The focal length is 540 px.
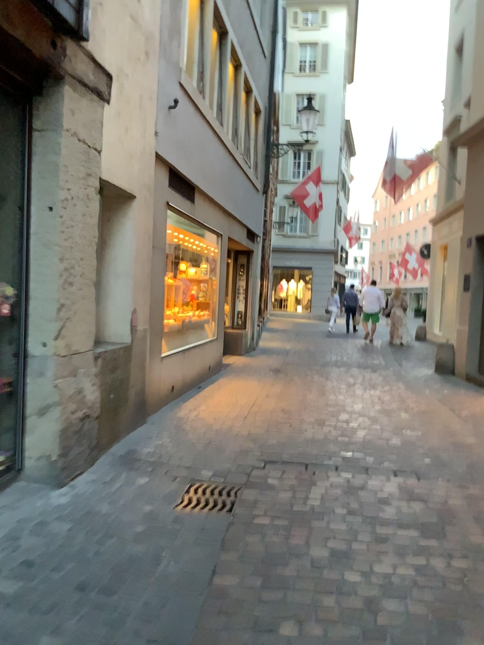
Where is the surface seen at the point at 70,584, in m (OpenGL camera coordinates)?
(-0.74, -1.17, -2.35)

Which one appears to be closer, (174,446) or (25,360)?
(25,360)

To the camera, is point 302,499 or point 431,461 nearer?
point 302,499

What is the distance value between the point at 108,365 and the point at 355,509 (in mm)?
2077

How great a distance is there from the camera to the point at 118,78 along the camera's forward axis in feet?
13.5

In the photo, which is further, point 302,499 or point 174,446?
point 174,446

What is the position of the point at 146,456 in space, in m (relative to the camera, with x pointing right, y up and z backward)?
(-0.74, -1.10, -4.22)

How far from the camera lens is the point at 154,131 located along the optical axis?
15.5 ft

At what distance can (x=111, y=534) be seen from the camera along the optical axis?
9.37ft

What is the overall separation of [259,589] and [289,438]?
8.52 feet

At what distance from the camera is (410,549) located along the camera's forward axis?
2879mm

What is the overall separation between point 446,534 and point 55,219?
118 inches

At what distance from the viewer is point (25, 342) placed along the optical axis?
347cm

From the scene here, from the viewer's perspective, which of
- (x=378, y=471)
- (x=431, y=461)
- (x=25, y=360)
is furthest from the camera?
(x=431, y=461)

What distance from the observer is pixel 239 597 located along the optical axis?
236 centimetres

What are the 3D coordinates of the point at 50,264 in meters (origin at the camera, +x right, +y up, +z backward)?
(-1.19, 0.32, -3.37)

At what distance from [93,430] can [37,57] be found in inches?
94.9

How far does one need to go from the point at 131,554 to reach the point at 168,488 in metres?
0.94

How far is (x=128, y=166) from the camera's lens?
4.44 m

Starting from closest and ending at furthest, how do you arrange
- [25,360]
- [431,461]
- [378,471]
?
[25,360], [378,471], [431,461]

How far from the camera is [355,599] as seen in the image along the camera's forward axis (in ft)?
7.73

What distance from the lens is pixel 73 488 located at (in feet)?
11.2

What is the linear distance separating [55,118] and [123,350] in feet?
6.38
